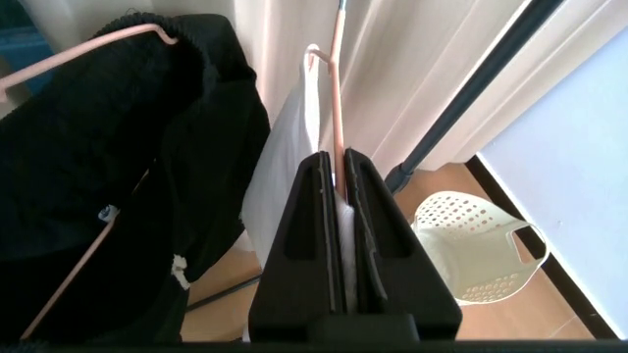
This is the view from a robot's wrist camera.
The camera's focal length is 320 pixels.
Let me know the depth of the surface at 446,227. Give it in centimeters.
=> Around 130.6 cm
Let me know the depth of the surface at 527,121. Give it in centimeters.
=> Around 127.0 cm
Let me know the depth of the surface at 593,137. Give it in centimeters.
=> Around 109.8 cm
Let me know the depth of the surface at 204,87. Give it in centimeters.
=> Around 25.1 cm
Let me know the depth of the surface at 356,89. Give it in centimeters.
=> Around 62.1 cm
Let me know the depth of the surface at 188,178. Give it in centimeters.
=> Around 28.3 cm
